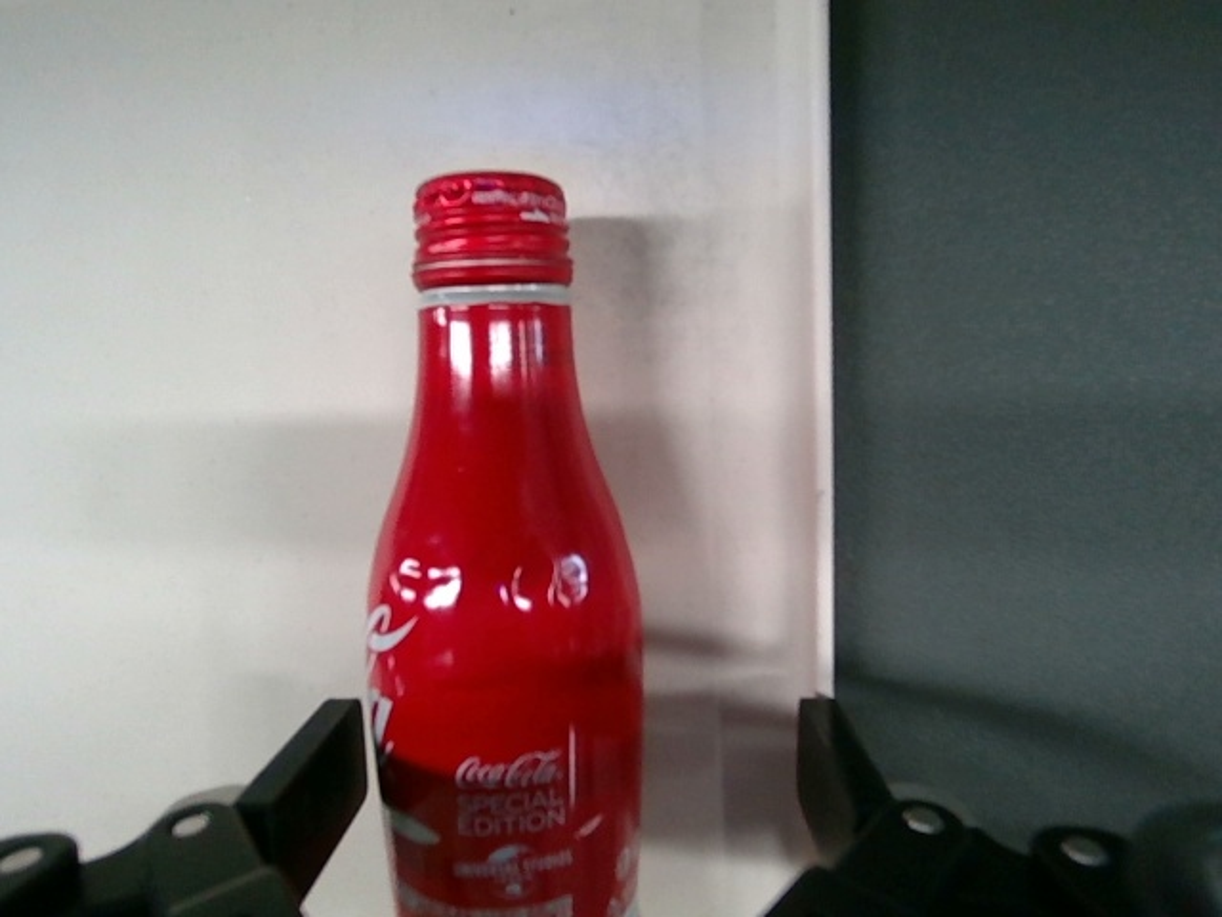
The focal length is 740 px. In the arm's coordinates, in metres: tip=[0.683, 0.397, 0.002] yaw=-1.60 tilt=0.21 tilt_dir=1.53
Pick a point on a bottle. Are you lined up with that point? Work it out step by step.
Bottle: pixel (501, 633)
Where the gripper would land: (573, 712)
Offset right in the image ≈ -0.003 m
Offset up in the image ≈ 0.029 m
Image right, in the arm's axes = (cos(yaw), sin(yaw)) = (cos(-1.60), sin(-1.60)) = (-0.029, -1.000)
Image up, in the arm's axes = (-sin(yaw), cos(yaw)) = (1.000, -0.029)
Move = offset right × image right + offset up × image up = -0.003 × (-0.029, -1.000) + 0.029 × (1.000, -0.029) = (0.029, 0.002) m
New position = tip + move = (0.683, 0.397) + (0.029, 0.002) = (0.712, 0.399) m
Length of the move = √(0.029² + 0.002²) = 0.029 m
Lined up (within 0.02 m)? 0.029 ≥ 0.02, so no
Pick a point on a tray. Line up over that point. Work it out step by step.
Tray: pixel (193, 287)
Where the gripper would land: (573, 712)
Offset right in the image ≈ -0.107 m
Offset up in the image ≈ 0.095 m
Image right, in the arm's axes = (cos(yaw), sin(yaw)) = (cos(-1.60), sin(-1.60)) = (-0.029, -1.000)
Image up, in the arm's axes = (-sin(yaw), cos(yaw)) = (1.000, -0.029)
Move = offset right × image right + offset up × image up = -0.107 × (-0.029, -1.000) + 0.095 × (1.000, -0.029) = (0.098, 0.104) m
New position = tip + move = (0.683, 0.397) + (0.098, 0.104) = (0.781, 0.501) m
Length of the move = √(0.098² + 0.104²) = 0.143 m
Lined up before moving (within 0.02 m)? 0.143 ≥ 0.02, so no
